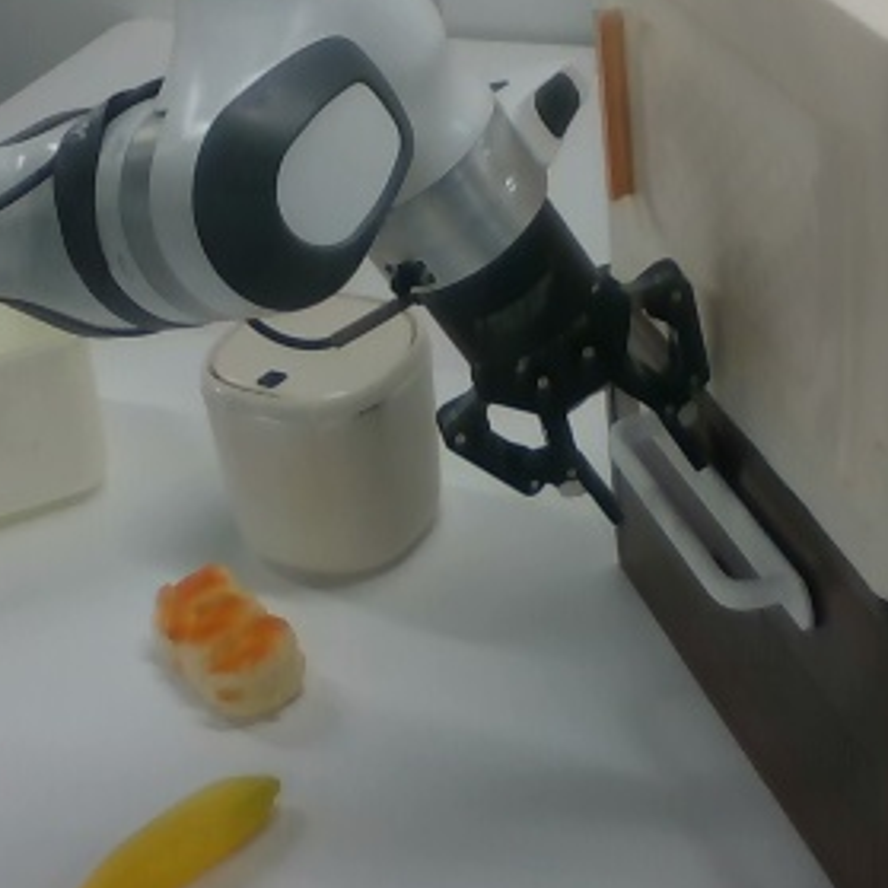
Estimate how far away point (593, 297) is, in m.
0.890
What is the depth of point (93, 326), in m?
0.835
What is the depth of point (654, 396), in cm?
92.1
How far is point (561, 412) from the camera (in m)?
0.911
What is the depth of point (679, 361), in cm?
91.6
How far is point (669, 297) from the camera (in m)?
0.894
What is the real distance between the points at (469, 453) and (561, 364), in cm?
6.2
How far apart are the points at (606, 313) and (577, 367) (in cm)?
3.0
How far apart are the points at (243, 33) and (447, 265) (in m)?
0.145
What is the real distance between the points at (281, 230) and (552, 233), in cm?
17.0
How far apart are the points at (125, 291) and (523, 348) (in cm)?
19.0
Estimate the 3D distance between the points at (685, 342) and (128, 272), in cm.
28.2
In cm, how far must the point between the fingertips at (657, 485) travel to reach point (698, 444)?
3.2
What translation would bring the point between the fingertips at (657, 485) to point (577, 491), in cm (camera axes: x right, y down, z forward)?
-4.1, 0.3, -1.4
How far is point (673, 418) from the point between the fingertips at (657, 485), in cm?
4.6
